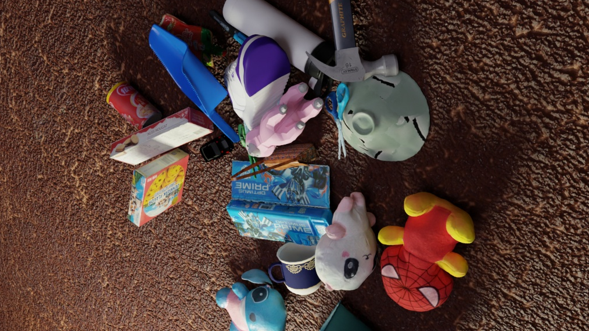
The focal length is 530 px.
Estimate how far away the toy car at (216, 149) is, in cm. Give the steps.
Edge pixels: (202, 157), (232, 141)
Actual size ≈ 7.1 cm
Size in pixels = √((232 - 202)² + (157 - 141)²) = 34 px
Depth = focal length × actual size / size in pixels = 530 × 7.1 / 34 = 110.7 cm
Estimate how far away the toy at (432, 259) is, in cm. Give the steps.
Edge pixels: (424, 192), (424, 311)
Actual size ≈ 20.1 cm
Size in pixels = 311 - 192 = 119 px
Depth = focal length × actual size / size in pixels = 530 × 20.1 / 119 = 89.5 cm
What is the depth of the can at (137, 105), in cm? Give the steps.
Edge pixels: (111, 87), (152, 124)
Actual size ≈ 12.6 cm
Size in pixels = √((152 - 111)² + (124 - 87)²) = 55 px
Depth = focal length × actual size / size in pixels = 530 × 12.6 / 55 = 121.4 cm
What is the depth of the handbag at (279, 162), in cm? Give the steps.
Edge pixels: (231, 175), (317, 151)
Actual size ≈ 16.1 cm
Size in pixels = √((317 - 231)² + (175 - 151)²) = 89 px
Depth = focal length × actual size / size in pixels = 530 × 16.1 / 89 = 95.9 cm
